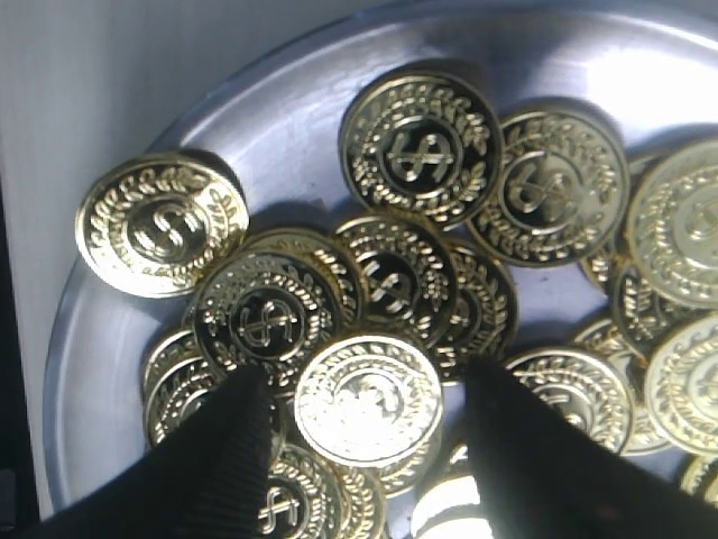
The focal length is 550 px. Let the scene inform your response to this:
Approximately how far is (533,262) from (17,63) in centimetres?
12.6

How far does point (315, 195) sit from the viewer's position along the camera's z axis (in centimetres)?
12.5

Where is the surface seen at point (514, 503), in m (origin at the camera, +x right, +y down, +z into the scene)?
(0.025, 0.041, 0.090)

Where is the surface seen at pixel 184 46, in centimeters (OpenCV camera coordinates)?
(-3.8, -4.5, 12.3)

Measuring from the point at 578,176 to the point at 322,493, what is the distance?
95 mm

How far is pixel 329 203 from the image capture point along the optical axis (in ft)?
0.411

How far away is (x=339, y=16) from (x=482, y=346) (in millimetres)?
80

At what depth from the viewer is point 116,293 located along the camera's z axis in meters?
0.125

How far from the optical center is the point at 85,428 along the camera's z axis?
5.26 inches

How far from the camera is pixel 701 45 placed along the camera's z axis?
4.11 inches

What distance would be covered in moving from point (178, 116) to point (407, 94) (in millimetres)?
48

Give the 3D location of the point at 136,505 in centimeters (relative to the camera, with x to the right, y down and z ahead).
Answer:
(-2.7, 3.2, 6.9)

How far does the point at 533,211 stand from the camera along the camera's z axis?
0.394 ft

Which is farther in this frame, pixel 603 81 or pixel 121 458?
pixel 121 458

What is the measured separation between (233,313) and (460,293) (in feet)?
0.171

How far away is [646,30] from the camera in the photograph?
10.5 cm

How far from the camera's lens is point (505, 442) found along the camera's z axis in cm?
9.3

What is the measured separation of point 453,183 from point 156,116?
0.069m

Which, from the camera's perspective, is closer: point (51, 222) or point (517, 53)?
point (517, 53)

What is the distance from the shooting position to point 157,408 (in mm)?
133
